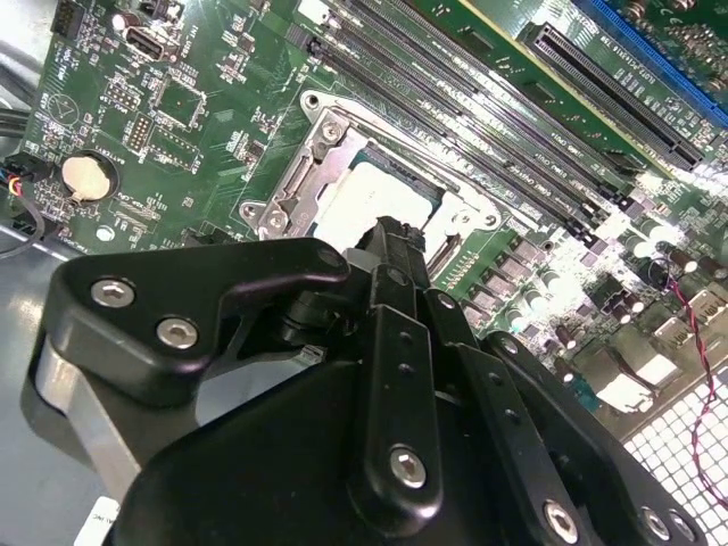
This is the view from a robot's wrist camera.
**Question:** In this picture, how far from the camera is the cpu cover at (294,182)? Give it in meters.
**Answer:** 0.191 meters

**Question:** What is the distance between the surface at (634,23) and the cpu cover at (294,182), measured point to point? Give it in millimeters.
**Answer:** 138 millimeters

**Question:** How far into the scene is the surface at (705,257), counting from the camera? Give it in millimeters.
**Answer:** 214 millimeters

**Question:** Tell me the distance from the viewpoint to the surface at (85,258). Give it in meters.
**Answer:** 0.072 meters

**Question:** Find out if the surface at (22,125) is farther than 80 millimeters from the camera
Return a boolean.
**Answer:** True

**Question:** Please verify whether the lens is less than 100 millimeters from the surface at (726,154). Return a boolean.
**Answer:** False

